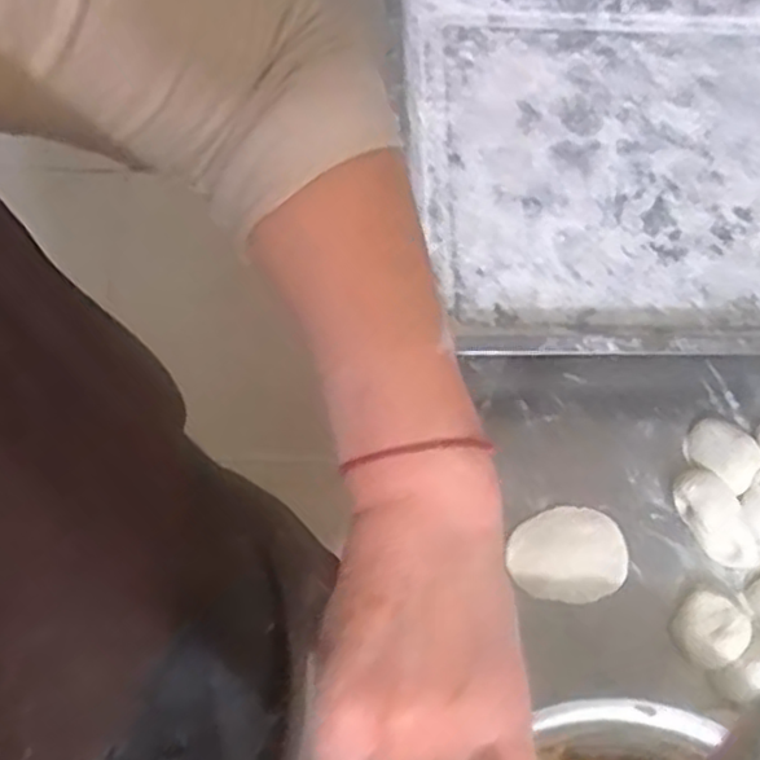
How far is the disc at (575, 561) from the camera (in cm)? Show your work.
Edges: (506, 554), (629, 554)
Actual size ≈ 7.7 cm
Size in pixels = 629 - 506 = 123 px
Focal length ≈ 830 px
Depth = focal length * actual size / size in pixels = 830 * 7.7 / 123 = 52.0 cm
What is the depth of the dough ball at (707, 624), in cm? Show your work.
Edges: (679, 605), (746, 649)
Actual size ≈ 4.8 cm
Size in pixels = sqrt((746 - 679)^2 + (649 - 605)^2) = 80 px
Depth = focal length * actual size / size in pixels = 830 * 4.8 / 80 = 49.8 cm
